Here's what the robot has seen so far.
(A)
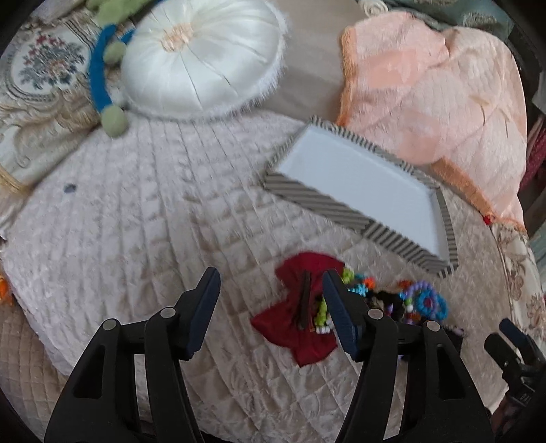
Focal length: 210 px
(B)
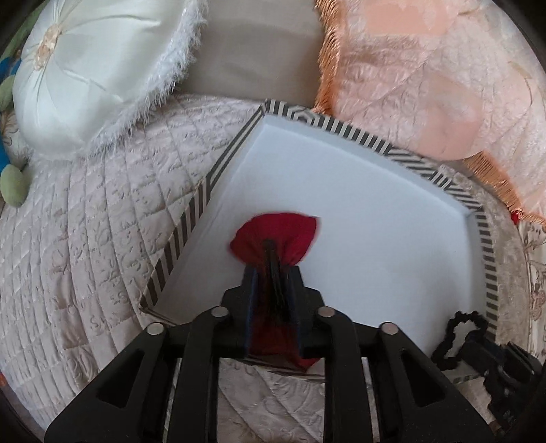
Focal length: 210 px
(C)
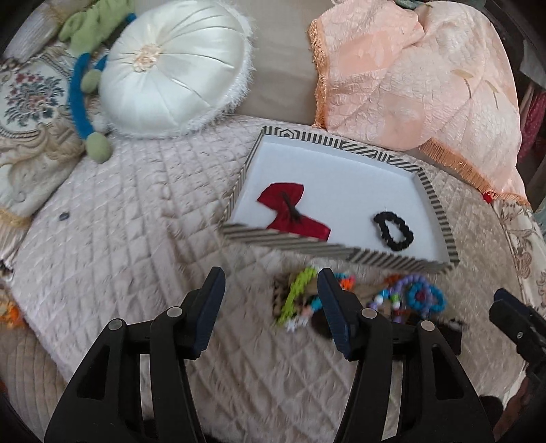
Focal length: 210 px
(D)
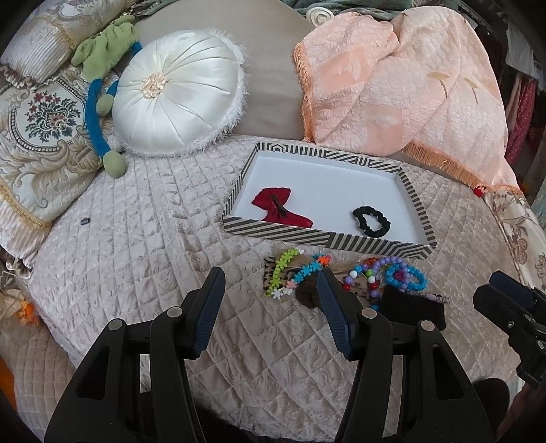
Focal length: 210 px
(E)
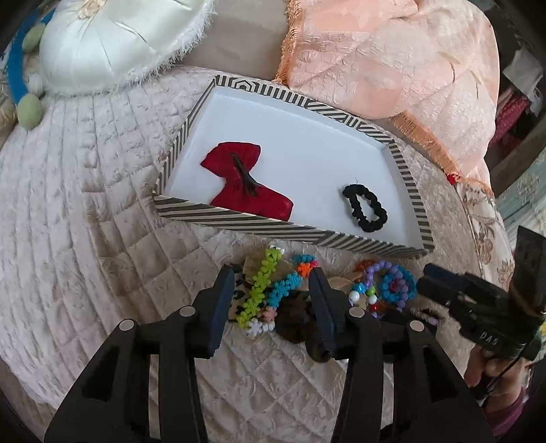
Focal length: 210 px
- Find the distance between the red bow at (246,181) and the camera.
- Roughly 19.1 centimetres.
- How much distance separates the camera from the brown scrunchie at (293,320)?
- Roughly 14.8 centimetres.
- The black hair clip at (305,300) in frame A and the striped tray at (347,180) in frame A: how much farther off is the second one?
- Roughly 16.0 centimetres.
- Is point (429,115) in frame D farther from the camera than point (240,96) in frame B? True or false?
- True.
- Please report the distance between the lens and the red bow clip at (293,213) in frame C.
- Roughly 25.1 centimetres.
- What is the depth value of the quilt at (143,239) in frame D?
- Roughly 28.6 centimetres.
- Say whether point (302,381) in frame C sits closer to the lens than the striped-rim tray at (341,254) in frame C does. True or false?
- True.
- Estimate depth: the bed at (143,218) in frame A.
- Roughly 22.3 centimetres.
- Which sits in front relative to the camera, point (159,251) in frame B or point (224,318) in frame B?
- Point (224,318) in frame B.
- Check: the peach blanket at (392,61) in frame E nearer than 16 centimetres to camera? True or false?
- False.
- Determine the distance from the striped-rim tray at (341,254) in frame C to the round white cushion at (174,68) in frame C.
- Roughly 43.0 centimetres.
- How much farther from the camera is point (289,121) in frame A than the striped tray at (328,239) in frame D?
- 19.2 centimetres.
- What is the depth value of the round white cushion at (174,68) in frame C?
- Roughly 29.2 centimetres.
